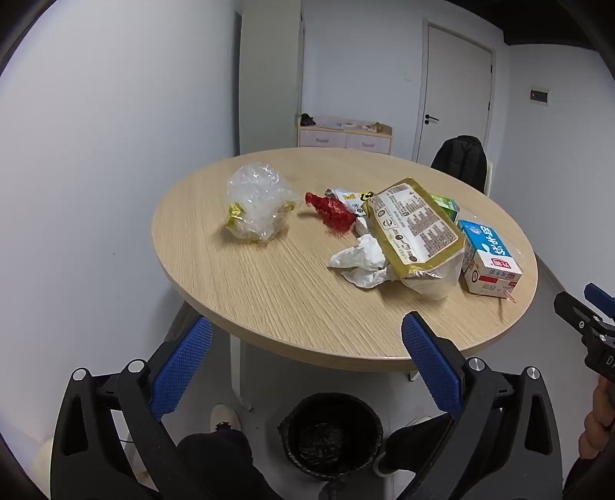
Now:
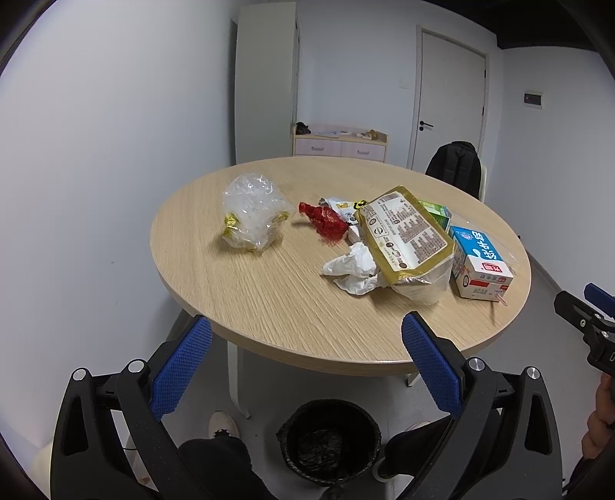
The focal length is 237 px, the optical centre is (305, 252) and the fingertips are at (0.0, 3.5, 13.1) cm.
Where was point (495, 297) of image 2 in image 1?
[503, 293]
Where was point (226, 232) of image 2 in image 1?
[231, 222]
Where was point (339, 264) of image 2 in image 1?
[347, 256]
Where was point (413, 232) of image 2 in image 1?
[423, 225]
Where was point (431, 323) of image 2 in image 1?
[439, 319]
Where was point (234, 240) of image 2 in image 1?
[238, 230]
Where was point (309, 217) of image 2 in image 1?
[315, 208]
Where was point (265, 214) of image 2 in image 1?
[271, 204]
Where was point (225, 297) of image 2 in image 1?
[229, 288]
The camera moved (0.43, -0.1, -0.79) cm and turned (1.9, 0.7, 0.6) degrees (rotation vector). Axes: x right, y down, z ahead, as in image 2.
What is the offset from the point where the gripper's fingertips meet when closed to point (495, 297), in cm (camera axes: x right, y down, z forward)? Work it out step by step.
In image 1: (503, 293)
Lens distortion: too large to triangulate
Estimated depth ≈ 21.5 cm
Right of the camera ≈ 23.0 cm
Down from the camera ≈ 5.5 cm
From the fingertips = (right, down, depth) - fingertips = (23.0, 5.5, 21.5) - (0.0, 3.5, 13.1) = (23.0, 2.0, 8.4) cm
Between the fingers? no
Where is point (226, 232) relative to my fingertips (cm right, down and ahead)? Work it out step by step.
In image 1: (231, 222)
Lens distortion: small
Without the rotation = (231, 222) rotated by (-1.9, -0.7, -0.6) degrees = (228, 231)
Parallax in x = 228 - 226 = 2 px, too small to triangulate
Estimated depth ≈ 28.9 cm
Right of the camera ≈ -10.1 cm
Down from the camera ≈ -2.5 cm
From the fingertips = (right, down, depth) - fingertips = (-10.1, -2.5, 28.9) - (0.0, 3.5, 13.1) = (-10.1, -6.0, 15.8) cm
Between the fingers? no
